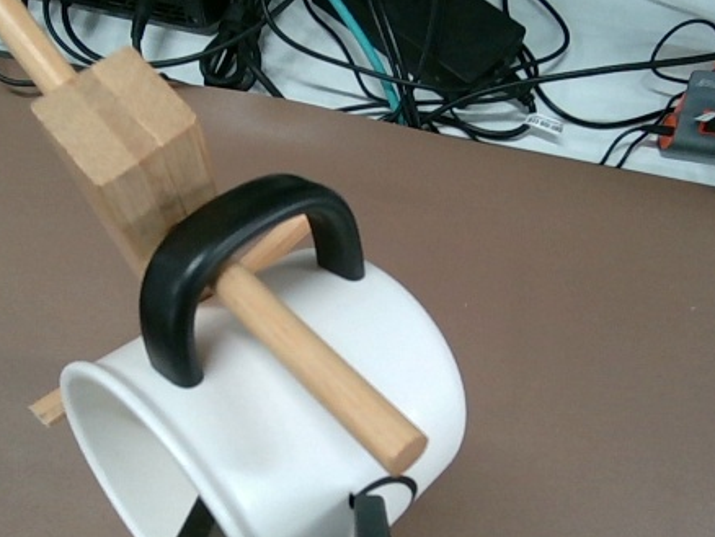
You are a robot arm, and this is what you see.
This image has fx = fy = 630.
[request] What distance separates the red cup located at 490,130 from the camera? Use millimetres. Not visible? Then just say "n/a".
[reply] n/a
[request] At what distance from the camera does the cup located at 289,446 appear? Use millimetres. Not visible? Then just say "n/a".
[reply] 149 millimetres
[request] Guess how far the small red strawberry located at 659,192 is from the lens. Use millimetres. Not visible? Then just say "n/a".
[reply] n/a
